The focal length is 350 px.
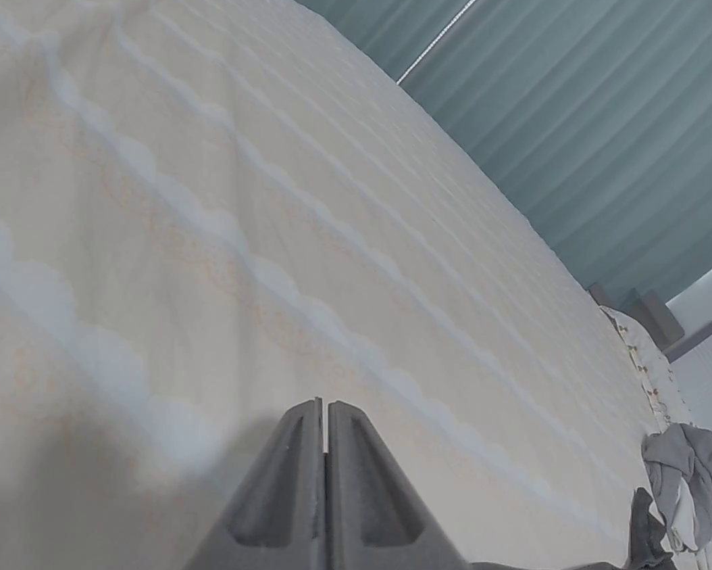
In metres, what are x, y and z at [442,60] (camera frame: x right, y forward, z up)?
(0.356, 1.186, 0.863)

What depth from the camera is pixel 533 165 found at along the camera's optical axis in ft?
4.38

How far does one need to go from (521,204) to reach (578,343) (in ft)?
3.46

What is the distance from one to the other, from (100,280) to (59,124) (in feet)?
0.26

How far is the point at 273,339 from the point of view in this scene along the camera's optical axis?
0.14 meters

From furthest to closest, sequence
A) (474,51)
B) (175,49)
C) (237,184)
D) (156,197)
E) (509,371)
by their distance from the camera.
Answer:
(474,51) → (509,371) → (175,49) → (237,184) → (156,197)

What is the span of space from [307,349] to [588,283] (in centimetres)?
187.0

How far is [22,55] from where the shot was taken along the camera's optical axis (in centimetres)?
10.0

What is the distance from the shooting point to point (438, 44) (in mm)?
1150

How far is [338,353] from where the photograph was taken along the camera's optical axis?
0.16 metres

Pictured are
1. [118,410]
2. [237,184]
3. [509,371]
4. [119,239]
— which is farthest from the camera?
[509,371]

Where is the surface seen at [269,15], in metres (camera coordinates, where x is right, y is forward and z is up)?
(-0.137, 0.457, 0.438)

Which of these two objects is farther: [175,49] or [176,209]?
[175,49]

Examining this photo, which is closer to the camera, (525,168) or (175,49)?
(175,49)

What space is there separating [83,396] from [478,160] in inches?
60.18

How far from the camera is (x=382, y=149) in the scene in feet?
1.27

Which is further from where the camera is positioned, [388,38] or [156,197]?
[388,38]

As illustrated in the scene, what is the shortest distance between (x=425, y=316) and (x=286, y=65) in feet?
1.03

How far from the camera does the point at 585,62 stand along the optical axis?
1051 mm

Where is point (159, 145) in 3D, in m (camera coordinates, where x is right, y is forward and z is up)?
(-0.094, 0.144, 0.065)

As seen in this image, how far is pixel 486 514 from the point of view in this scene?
165 mm

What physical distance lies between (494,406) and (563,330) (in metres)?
0.37

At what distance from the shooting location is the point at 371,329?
183 mm
